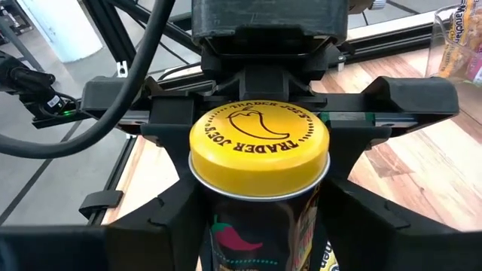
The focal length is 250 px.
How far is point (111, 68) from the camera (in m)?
3.259
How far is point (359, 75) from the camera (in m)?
0.470
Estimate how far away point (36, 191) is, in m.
1.747
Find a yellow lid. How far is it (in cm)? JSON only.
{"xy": [258, 139], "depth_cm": 7.7}
